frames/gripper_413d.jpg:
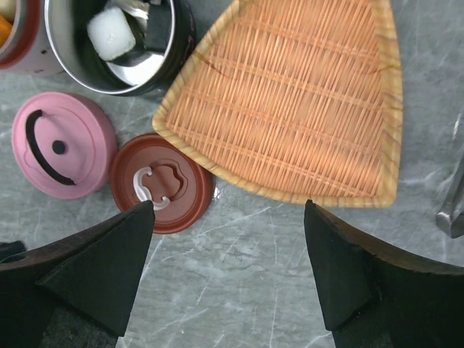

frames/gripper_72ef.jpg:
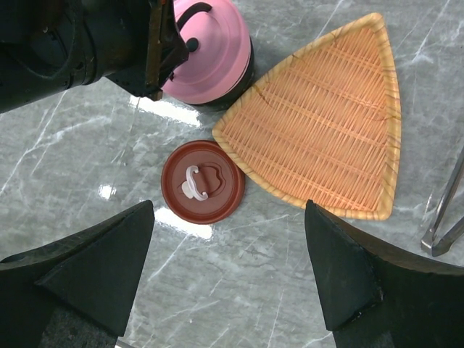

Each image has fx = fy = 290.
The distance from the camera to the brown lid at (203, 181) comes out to 15.0 in.
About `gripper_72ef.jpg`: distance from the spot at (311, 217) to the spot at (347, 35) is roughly 10.6 in
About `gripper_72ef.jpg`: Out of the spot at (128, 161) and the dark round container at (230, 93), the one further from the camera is the spot at (128, 161).
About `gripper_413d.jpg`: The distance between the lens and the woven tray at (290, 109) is 11.1 in.
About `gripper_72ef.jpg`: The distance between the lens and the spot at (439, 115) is 13.8 in.
